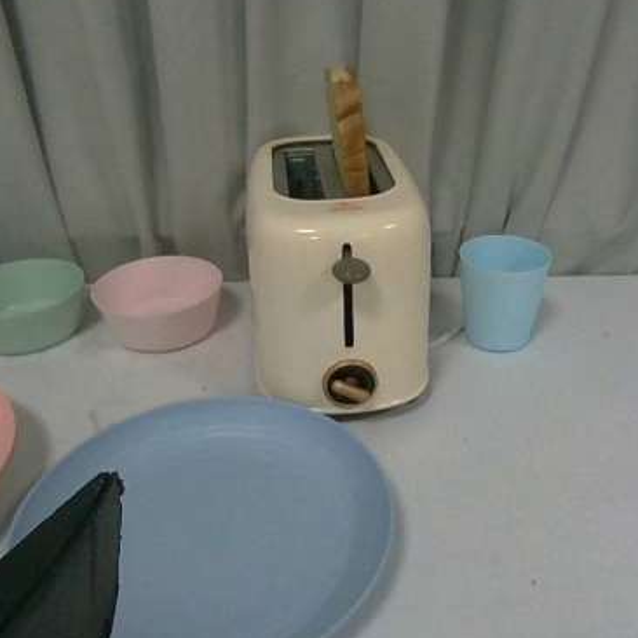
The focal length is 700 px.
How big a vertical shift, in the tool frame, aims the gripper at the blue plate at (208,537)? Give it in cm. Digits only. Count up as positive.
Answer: -26.0
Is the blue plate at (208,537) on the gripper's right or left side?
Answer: left
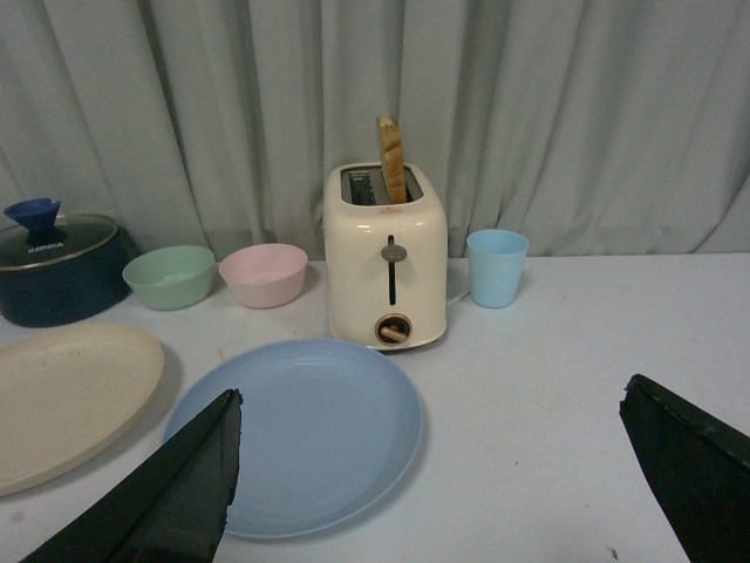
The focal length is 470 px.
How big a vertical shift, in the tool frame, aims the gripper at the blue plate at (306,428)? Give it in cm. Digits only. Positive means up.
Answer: -25.9
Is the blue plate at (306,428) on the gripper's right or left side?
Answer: left
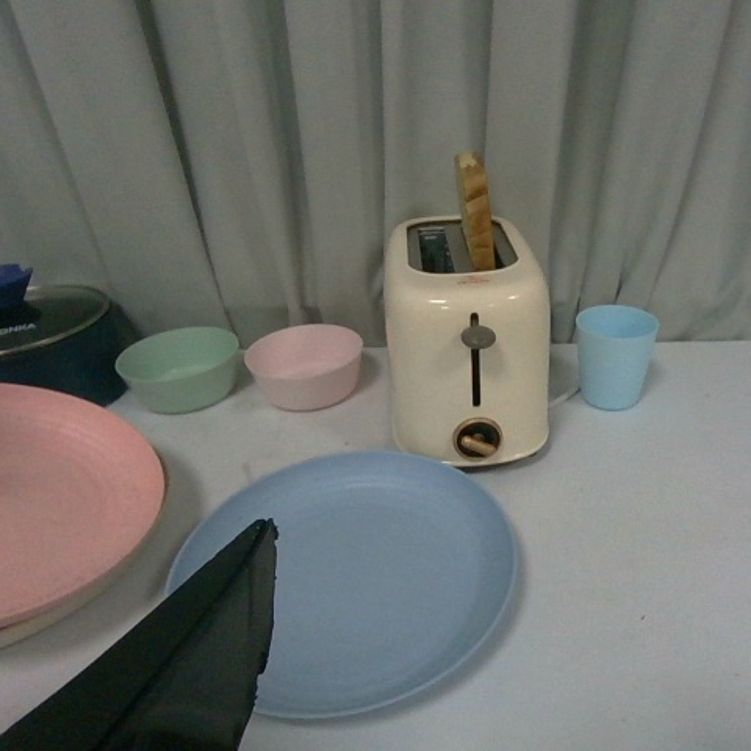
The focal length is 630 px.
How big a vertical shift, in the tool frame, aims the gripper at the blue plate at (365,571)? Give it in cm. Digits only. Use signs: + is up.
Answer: -25.8
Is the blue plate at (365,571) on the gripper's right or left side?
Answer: left
